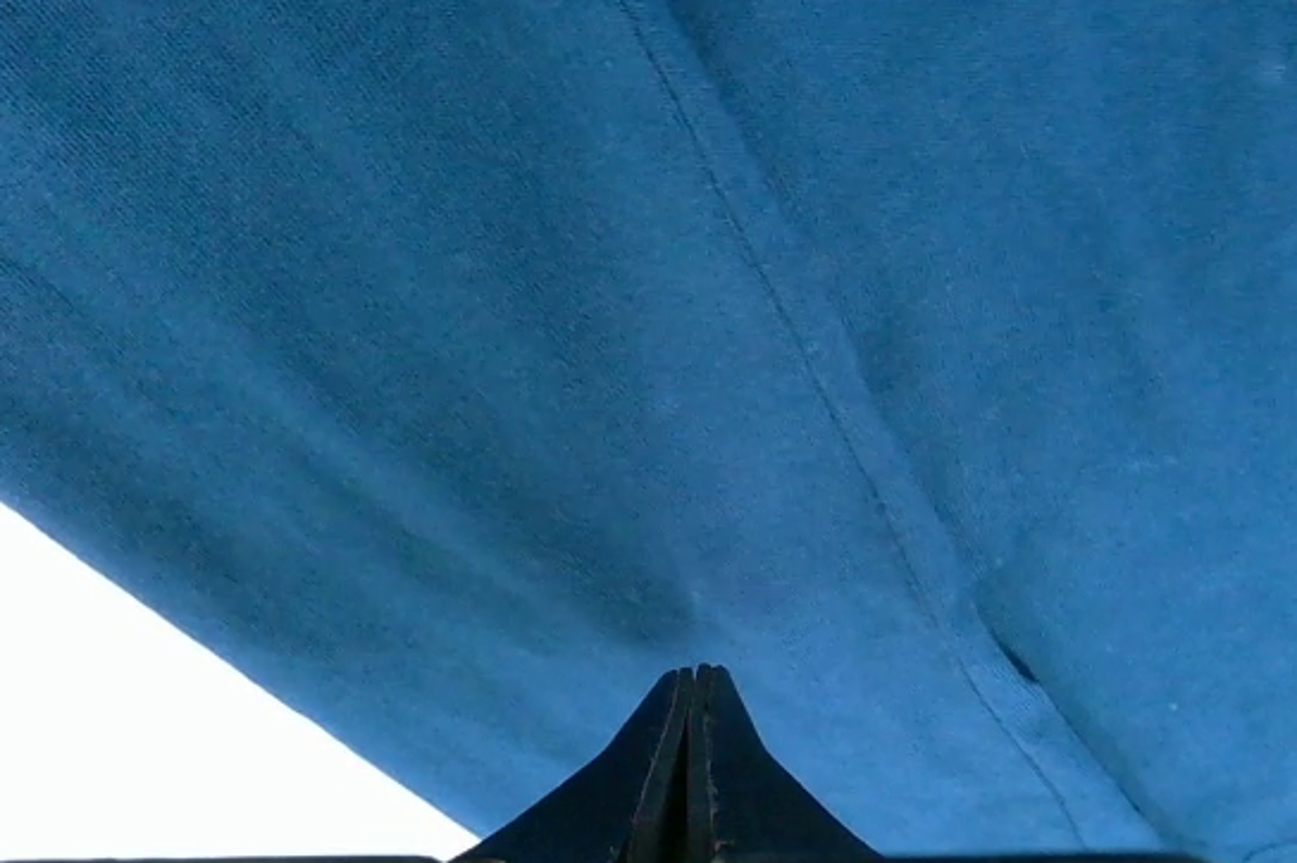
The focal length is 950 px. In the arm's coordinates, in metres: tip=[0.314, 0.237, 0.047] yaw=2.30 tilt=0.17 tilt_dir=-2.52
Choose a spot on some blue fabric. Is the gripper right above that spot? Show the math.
Blue fabric: at (981, 370)
Going straight down, the gripper lands at: (697, 603)
Gap right in the picture ≈ 0.042 m
Gap up in the picture ≈ 0.046 m
Picture right, in the arm's axes = (cos(yaw), sin(yaw)) = (cos(2.30), sin(2.30)) = (-0.666, 0.746)
Picture up, in the arm's axes = (-sin(yaw), cos(yaw)) = (-0.746, -0.666)
Move = gap right × picture right + gap up × picture up = 0.042 × (-0.666, 0.746) + 0.046 × (-0.746, -0.666) = (-0.062, 0.001) m
Target = tip + move = (0.314, 0.237) + (-0.062, 0.001) = (0.252, 0.238) m
Distance to move = √((-0.062)² + 0.001²) = 0.062 m
Lined up (within 0.02 m)? 0.062 ≥ 0.02, so no
